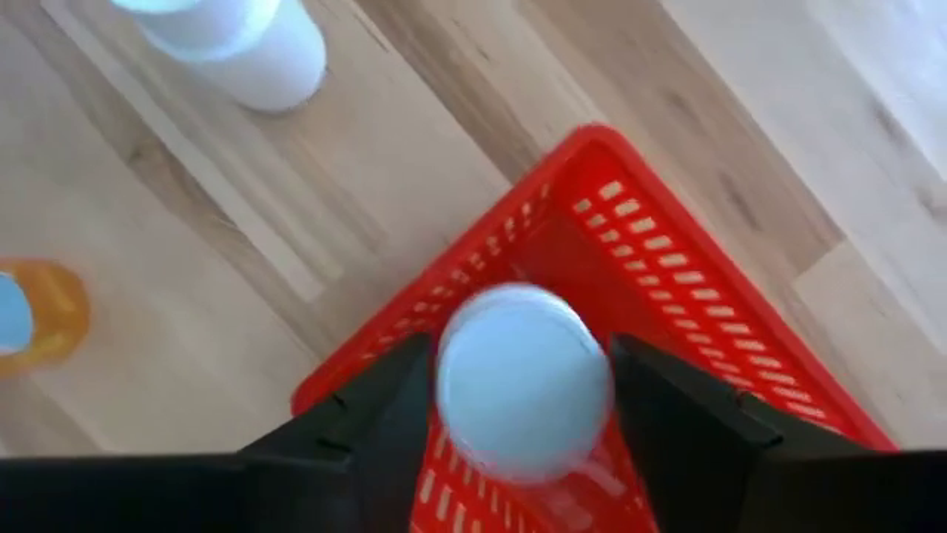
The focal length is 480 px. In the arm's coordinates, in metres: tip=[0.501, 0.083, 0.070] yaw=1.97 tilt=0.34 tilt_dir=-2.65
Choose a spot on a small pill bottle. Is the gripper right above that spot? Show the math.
Small pill bottle: pixel (520, 378)
Spot straight below the gripper: (527, 349)
Gap right in the image ≈ -0.002 m
Gap up in the image ≈ -0.003 m
Image right, in the arm's axes = (cos(yaw), sin(yaw)) = (cos(1.97), sin(1.97)) = (-0.389, 0.921)
Image up, in the arm's axes = (-sin(yaw), cos(yaw)) = (-0.921, -0.389)
Move = gap right × image right + gap up × image up = -0.002 × (-0.389, 0.921) + (-0.003) × (-0.921, -0.389) = (0.004, -0.001) m
New position = tip + move = (0.501, 0.083) + (0.004, -0.001) = (0.505, 0.082) m
Distance to move = √(0.004² + (-0.001)²) = 0.004 m
Lined up (within 0.02 m)? 0.004 < 0.02, so yes
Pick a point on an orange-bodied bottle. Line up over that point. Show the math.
Orange-bodied bottle: pixel (37, 314)
Spot straight below the gripper: (527, 349)
Gap right in the image ≈ -0.159 m
Gap up in the image ≈ 0.002 m
Image right, in the arm's axes = (cos(yaw), sin(yaw)) = (cos(1.97), sin(1.97)) = (-0.389, 0.921)
Image up, in the arm's axes = (-sin(yaw), cos(yaw)) = (-0.921, -0.389)
Move = gap right × image right + gap up × image up = -0.159 × (-0.389, 0.921) + 0.002 × (-0.921, -0.389) = (0.060, -0.147) m
New position = tip + move = (0.501, 0.083) + (0.060, -0.147) = (0.561, -0.064) m
Distance to move = √(0.060² + (-0.147)²) = 0.159 m
Already lined up (within 0.02 m)? 0.159 ≥ 0.02, so no
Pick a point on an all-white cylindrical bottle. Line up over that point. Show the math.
All-white cylindrical bottle: pixel (237, 37)
Spot straight below the gripper: (527, 349)
Gap right in the image ≈ -0.075 m
Gap up in the image ≈ 0.078 m
Image right, in the arm's axes = (cos(yaw), sin(yaw)) = (cos(1.97), sin(1.97)) = (-0.389, 0.921)
Image up, in the arm's axes = (-sin(yaw), cos(yaw)) = (-0.921, -0.389)
Move = gap right × image right + gap up × image up = -0.075 × (-0.389, 0.921) + 0.078 × (-0.921, -0.389) = (-0.043, -0.099) m
New position = tip + move = (0.501, 0.083) + (-0.043, -0.099) = (0.458, -0.016) m
Distance to move = √((-0.043)² + (-0.099)²) = 0.108 m
Already lined up (within 0.02 m)? 0.108 ≥ 0.02, so no
